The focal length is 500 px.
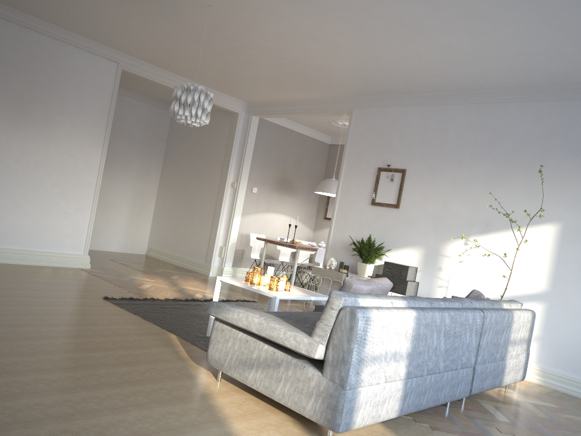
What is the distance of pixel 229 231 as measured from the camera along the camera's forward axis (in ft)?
26.1

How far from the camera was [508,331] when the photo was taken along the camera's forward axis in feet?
12.5

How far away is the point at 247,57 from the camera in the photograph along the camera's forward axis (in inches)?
222

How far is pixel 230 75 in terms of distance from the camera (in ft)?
21.4

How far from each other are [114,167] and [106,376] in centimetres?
643

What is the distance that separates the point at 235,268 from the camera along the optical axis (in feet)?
27.1

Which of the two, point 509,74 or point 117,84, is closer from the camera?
point 509,74

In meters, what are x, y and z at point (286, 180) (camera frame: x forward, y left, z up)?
(8.89, 0.07, 0.80)

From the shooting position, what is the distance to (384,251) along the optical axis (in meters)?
5.96

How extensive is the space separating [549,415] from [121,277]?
4835 mm

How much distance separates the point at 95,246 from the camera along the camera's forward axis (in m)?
8.61

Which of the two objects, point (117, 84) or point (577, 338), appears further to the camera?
point (117, 84)

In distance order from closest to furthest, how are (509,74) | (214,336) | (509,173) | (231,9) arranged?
(214,336), (231,9), (509,74), (509,173)

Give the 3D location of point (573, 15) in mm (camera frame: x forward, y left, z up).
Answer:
(3441, -1938, 1438)

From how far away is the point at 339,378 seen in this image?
242 cm

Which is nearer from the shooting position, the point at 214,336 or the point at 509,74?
the point at 214,336

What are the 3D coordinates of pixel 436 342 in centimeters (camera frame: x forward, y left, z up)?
(298, -86, -69)

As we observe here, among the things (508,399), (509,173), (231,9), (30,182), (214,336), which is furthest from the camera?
(30,182)

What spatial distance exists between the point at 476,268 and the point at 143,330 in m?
3.33

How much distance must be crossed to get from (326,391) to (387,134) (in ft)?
14.1

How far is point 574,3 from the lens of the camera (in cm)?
329

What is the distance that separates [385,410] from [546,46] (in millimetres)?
3136

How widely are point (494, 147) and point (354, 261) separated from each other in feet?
6.87
